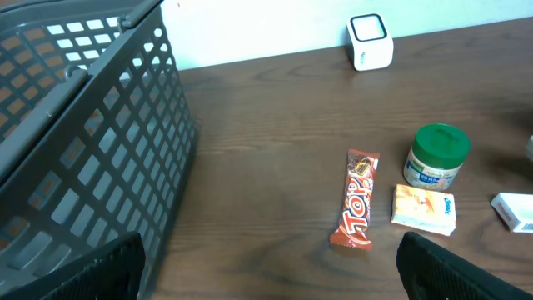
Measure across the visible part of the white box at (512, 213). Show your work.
Physical size ≈ 5.2 cm
Endpoints: (512, 193), (512, 231)
Size in pixels = 231 - 193 = 38 px
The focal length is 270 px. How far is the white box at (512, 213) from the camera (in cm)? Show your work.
Distance from the camera = focal length * physical size / size in pixels = 270 * 5.2 / 38 = 36.9 cm
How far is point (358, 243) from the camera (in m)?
0.359
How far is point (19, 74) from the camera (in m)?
0.423
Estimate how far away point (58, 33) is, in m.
0.434
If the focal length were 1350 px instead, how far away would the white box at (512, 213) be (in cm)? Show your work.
Distance from the camera = focal length * physical size / size in pixels = 1350 * 5.2 / 38 = 184.7 cm
